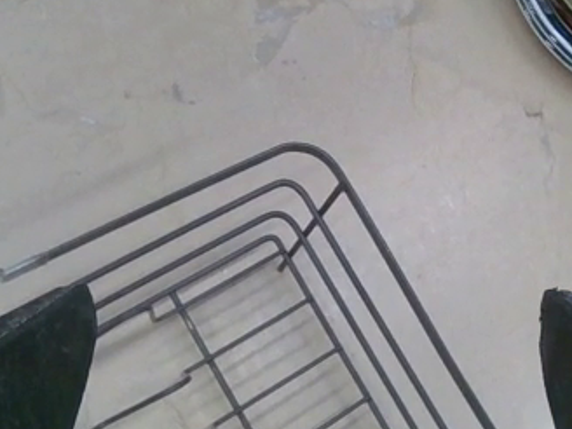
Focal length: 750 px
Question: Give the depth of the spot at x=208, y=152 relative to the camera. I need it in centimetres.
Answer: 44.4

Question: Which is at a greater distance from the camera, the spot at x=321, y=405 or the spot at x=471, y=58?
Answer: spot at x=471, y=58

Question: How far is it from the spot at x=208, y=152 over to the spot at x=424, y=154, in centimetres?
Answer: 13.3

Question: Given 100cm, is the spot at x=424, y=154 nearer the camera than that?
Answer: Yes

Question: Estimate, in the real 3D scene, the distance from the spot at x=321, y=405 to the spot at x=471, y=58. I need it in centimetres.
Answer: 24.1

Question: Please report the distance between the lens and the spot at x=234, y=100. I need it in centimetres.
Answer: 45.4

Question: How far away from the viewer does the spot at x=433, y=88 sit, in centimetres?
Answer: 47.5

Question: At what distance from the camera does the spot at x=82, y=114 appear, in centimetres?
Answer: 43.9

